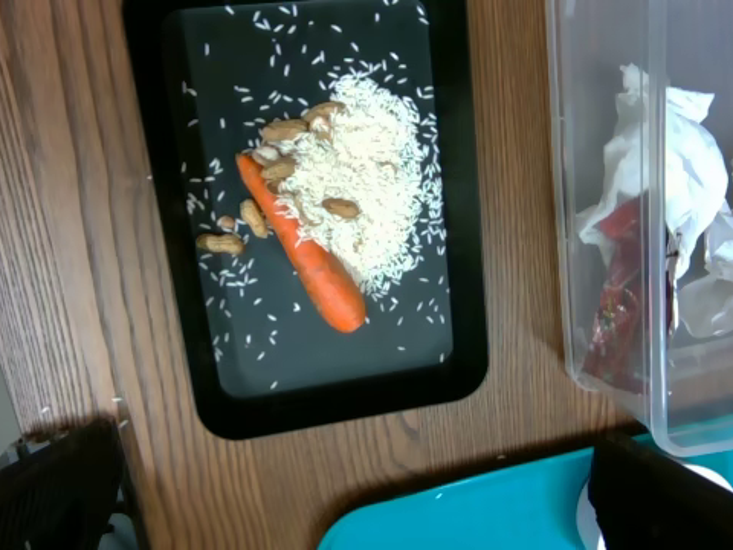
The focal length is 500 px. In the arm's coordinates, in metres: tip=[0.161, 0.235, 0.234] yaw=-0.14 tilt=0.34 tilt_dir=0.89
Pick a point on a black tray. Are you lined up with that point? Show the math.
Black tray: at (324, 381)
Spot straight below the gripper: (291, 269)
Offset right in the picture ~ 0.023 m
Offset up in the picture ~ -0.080 m
Picture right, in the arm's axes = (cos(yaw), sin(yaw)) = (cos(-0.14), sin(-0.14)) = (0.990, -0.140)
Picture up, in the arm's axes = (-sin(yaw), cos(yaw)) = (0.140, 0.990)
Move = offset right * picture right + offset up * picture up = 0.023 * (0.990, -0.140) + (-0.080) * (0.140, 0.990) = (0.012, -0.082) m
New position = tip + move = (0.161, 0.235) + (0.012, -0.082) = (0.173, 0.153) m
Distance to move = sqrt(0.012**2 + (-0.082)**2) = 0.083 m
Lined up (within 0.02 m)? 0.083 >= 0.02, so no
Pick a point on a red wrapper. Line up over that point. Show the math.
Red wrapper: at (617, 306)
Spot straight below the gripper: (291, 269)
Offset right in the picture ~ 0.209 m
Offset up in the picture ~ -0.020 m
Picture right, in the arm's axes = (cos(yaw), sin(yaw)) = (cos(-0.14), sin(-0.14)) = (0.990, -0.140)
Picture up, in the arm's axes = (-sin(yaw), cos(yaw)) = (0.140, 0.990)
Move = offset right * picture right + offset up * picture up = 0.209 * (0.990, -0.140) + (-0.020) * (0.140, 0.990) = (0.204, -0.049) m
New position = tip + move = (0.161, 0.235) + (0.204, -0.049) = (0.365, 0.186) m
Distance to move = sqrt(0.204**2 + (-0.049)**2) = 0.210 m
Lined up before moving (within 0.02 m)? 0.210 >= 0.02, so no
